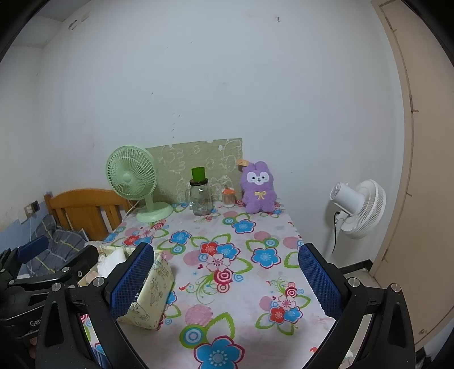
Side to side, the width of the purple plush toy is about 0.122 m.
Between the white floor fan at (361, 205) and the purple plush toy at (256, 181), the distance is 0.500 m.
The depth of the purple plush toy is 0.690 m.
